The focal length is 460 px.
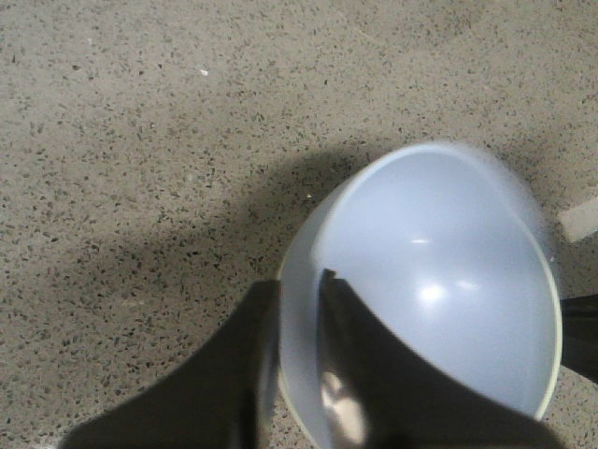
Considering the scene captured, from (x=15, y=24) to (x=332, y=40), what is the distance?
0.168 metres

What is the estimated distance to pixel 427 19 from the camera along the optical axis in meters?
0.299

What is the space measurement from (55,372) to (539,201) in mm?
288

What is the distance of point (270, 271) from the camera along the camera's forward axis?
9.50 inches

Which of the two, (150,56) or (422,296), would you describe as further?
(150,56)

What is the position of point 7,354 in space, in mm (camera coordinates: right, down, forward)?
(-129, 67, 203)

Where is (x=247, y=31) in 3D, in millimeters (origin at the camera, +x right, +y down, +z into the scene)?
(-30, -98, 263)

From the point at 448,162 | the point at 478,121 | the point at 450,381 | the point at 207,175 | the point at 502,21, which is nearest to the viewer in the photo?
the point at 450,381

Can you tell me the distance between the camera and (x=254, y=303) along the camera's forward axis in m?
0.105

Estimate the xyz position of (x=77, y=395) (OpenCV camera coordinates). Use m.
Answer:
(-0.100, 0.086, 0.208)

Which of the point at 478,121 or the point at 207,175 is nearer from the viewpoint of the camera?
the point at 207,175

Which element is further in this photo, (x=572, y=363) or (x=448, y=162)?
(x=572, y=363)

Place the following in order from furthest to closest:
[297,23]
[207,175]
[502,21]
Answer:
[502,21]
[297,23]
[207,175]

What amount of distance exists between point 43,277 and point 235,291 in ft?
0.291

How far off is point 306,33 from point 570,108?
0.624 ft

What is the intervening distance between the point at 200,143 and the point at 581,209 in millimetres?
247

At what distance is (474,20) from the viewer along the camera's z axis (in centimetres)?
30.9

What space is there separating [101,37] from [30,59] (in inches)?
1.40

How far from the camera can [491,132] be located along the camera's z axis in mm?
296

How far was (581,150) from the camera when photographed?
31.2cm

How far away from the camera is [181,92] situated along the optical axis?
0.246 meters

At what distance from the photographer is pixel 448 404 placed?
6.7cm

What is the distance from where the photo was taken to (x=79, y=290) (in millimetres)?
216
